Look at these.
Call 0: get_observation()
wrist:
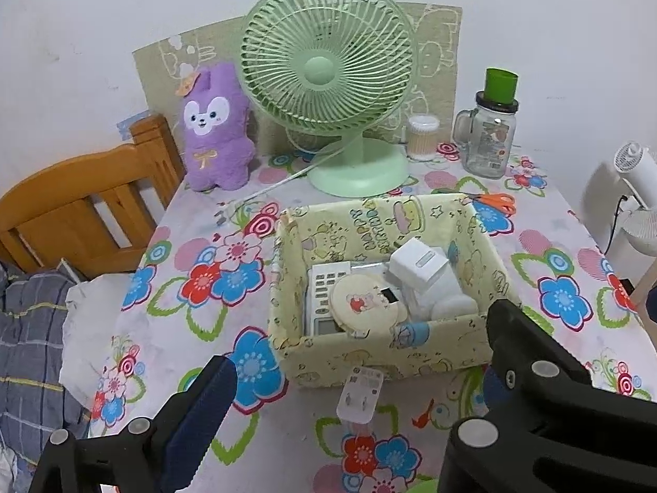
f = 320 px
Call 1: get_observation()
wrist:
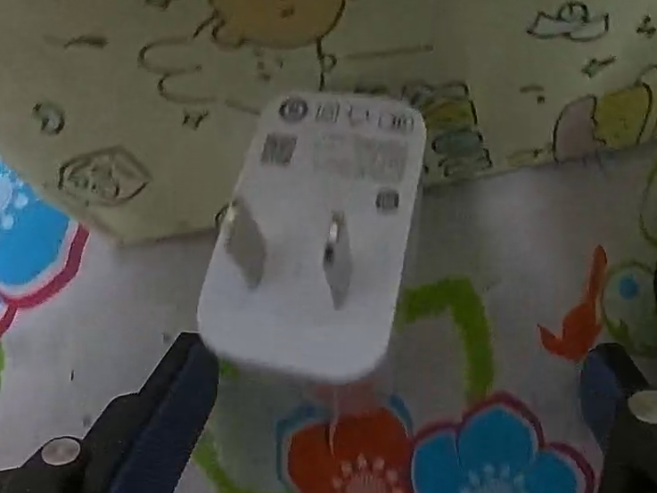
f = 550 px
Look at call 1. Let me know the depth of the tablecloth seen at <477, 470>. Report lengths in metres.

0.109 m

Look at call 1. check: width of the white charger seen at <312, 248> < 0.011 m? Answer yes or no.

no

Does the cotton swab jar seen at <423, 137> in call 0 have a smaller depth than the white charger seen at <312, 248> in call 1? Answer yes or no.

no

